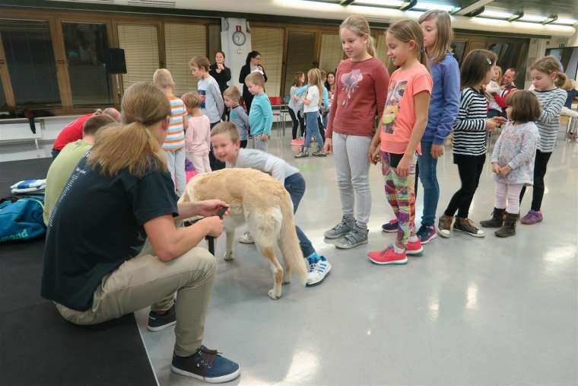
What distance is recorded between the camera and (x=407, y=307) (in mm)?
2324

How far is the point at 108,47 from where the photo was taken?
8.58 m

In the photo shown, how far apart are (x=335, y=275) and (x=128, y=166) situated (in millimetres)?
1753

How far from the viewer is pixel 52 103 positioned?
8.44 meters

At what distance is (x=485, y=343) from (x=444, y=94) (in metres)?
1.77

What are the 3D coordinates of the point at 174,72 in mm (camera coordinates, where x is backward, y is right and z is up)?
(-9477, -2893, 3037)

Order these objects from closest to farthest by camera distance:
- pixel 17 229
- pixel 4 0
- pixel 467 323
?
pixel 467 323
pixel 17 229
pixel 4 0

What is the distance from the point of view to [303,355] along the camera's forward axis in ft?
6.27

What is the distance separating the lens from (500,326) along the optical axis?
216cm

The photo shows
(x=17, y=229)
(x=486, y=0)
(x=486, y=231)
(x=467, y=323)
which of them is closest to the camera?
(x=467, y=323)

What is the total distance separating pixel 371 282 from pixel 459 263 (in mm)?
788

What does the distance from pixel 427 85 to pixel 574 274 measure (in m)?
1.79

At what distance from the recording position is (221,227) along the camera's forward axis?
5.61 ft

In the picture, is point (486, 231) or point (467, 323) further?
point (486, 231)

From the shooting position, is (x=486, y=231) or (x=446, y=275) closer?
(x=446, y=275)

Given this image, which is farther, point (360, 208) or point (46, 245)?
point (360, 208)

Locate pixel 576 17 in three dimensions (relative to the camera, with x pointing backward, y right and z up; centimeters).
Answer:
(-1314, 1006, 616)

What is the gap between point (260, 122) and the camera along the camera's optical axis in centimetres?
474

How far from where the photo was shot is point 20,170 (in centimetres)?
484

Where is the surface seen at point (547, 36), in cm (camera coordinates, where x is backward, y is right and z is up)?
(-1399, 966, 582)

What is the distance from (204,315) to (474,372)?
4.31ft

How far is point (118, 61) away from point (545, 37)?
14829mm

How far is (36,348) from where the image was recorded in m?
1.52
